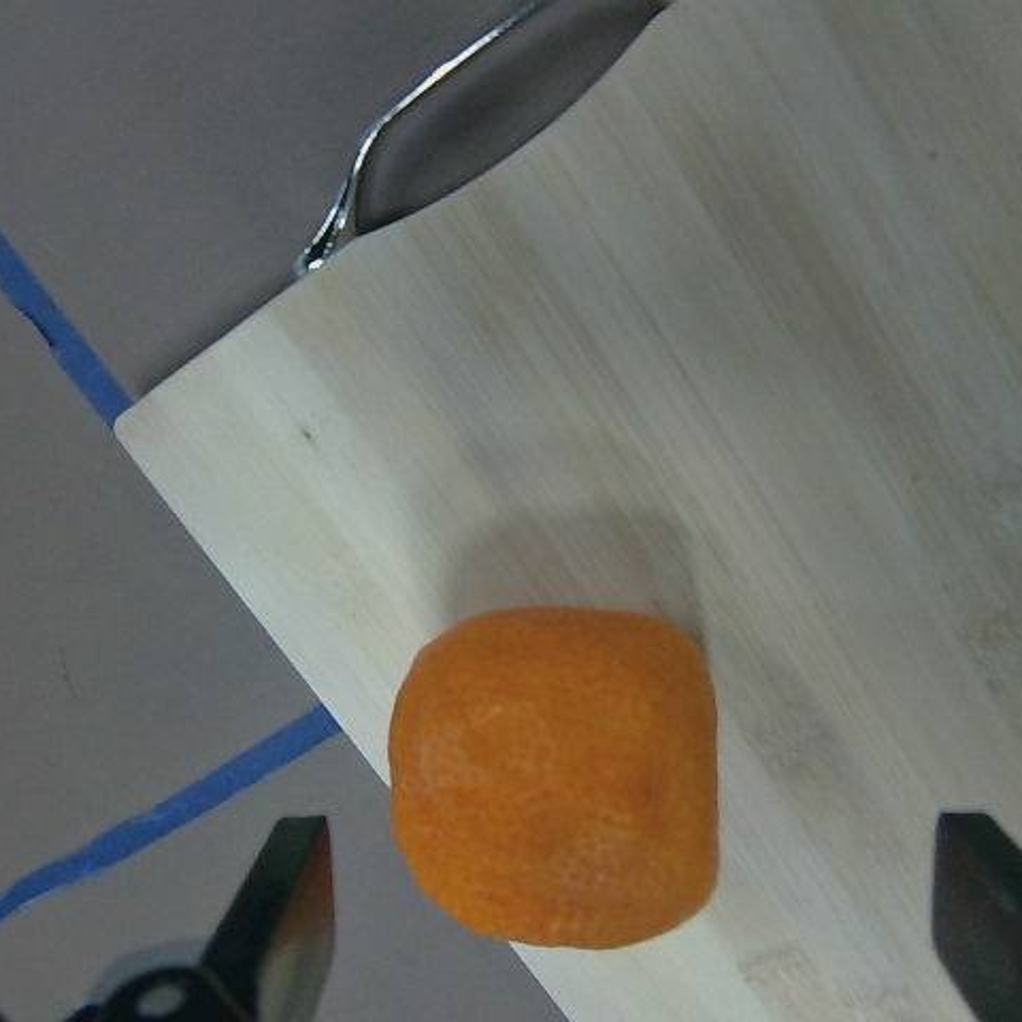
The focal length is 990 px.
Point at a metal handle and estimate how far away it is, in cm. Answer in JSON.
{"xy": [433, 116], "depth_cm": 21.5}
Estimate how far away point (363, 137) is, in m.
0.22
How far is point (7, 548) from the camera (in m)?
0.27
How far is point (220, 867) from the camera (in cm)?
30.1
